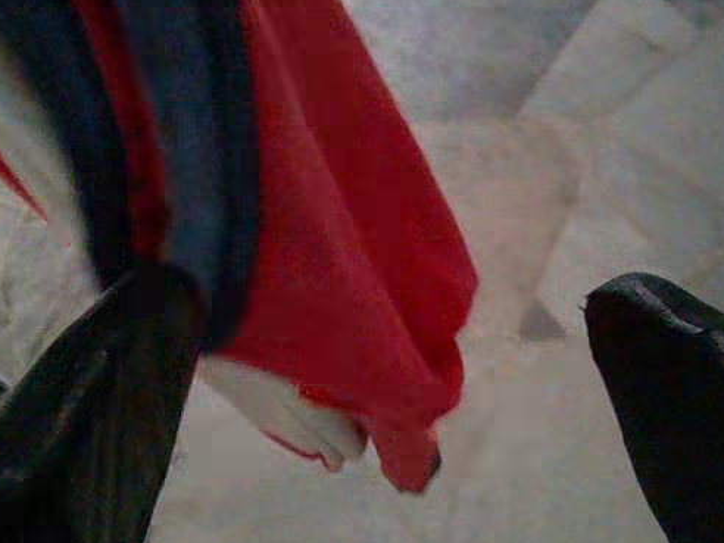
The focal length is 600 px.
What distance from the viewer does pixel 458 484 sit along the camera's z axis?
609mm

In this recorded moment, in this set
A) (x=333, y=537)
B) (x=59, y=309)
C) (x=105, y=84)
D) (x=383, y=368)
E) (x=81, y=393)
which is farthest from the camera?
(x=59, y=309)

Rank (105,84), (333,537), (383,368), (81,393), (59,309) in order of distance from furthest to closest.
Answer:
(59,309) → (333,537) → (383,368) → (105,84) → (81,393)

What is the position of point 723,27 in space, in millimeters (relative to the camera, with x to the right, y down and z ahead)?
(481, -326, 791)

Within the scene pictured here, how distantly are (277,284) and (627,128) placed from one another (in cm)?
74.6

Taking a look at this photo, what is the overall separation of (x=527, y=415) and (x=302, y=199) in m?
0.580

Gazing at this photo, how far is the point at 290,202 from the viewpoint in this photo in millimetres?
100

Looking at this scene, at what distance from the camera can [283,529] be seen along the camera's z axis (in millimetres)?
608

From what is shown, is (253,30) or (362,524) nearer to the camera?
(253,30)

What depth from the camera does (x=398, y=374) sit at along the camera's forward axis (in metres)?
0.135

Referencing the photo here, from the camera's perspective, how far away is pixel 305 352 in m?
0.122

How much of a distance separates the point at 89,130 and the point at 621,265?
2.238 feet

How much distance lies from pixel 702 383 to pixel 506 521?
1.904 feet

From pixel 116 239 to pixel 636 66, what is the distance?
832 mm

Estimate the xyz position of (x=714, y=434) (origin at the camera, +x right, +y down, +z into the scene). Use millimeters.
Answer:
(41, 19, 71)

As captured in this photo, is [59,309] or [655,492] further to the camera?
[59,309]

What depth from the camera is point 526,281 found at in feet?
2.244

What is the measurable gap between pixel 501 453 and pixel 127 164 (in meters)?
0.592

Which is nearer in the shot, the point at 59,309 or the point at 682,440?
the point at 682,440

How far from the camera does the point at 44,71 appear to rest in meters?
0.079

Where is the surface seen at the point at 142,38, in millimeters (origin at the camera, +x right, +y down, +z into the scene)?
(-29, -31, 77)

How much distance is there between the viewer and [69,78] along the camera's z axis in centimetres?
8.0

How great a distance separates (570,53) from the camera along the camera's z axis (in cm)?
78.6
